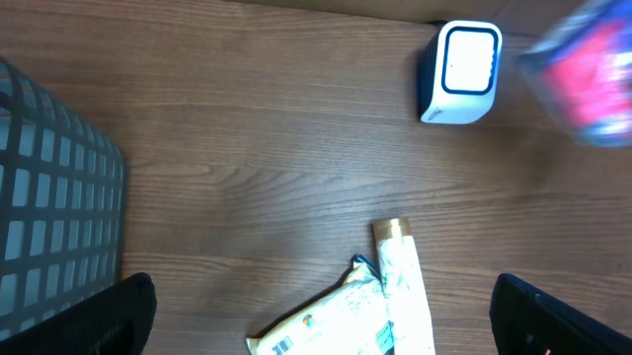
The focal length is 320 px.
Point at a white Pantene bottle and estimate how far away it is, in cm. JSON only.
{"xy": [400, 269], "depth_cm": 40.6}
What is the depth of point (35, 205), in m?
0.251
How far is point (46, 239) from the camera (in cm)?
26.5
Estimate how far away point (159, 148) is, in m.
0.444
